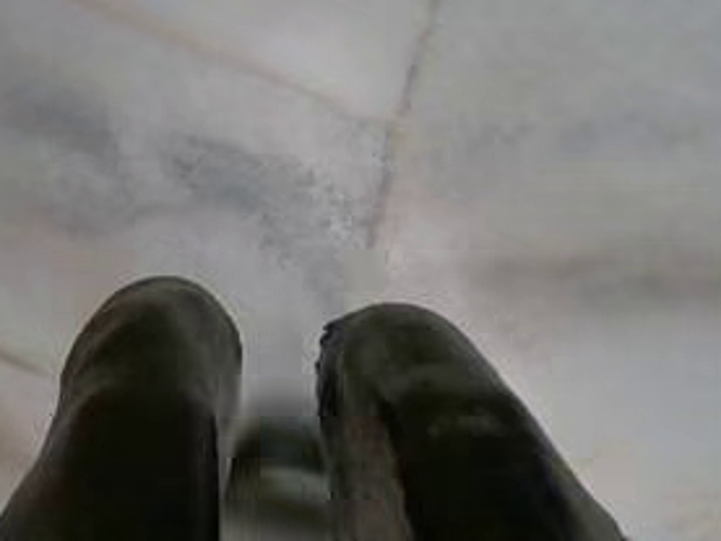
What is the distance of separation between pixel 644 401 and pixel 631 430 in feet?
0.063

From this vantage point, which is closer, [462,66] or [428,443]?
[428,443]

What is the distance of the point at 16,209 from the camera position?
2.082 feet

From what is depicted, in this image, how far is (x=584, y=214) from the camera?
0.671 metres

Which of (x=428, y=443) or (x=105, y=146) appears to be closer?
(x=428, y=443)

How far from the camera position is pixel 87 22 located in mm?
645

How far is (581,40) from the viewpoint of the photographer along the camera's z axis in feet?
2.219

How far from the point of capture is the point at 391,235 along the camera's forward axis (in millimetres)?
658

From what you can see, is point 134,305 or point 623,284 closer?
point 134,305

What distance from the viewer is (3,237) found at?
2.076ft

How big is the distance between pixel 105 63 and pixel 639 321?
0.366m

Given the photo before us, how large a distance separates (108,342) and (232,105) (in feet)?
1.912

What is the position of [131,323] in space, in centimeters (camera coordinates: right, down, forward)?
(-1.9, 0.4, 8.5)

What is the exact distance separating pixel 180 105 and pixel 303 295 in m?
0.141

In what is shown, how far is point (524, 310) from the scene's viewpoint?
664mm

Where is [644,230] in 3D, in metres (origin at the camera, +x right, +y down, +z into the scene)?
(0.171, -0.025, 0.674)

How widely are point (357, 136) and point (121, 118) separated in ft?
0.485

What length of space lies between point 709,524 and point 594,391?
10.5 cm

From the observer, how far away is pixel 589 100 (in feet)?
2.214

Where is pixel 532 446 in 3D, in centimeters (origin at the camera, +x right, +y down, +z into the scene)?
(1.1, 1.2, 7.3)

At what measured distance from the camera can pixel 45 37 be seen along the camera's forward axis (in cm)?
64.2
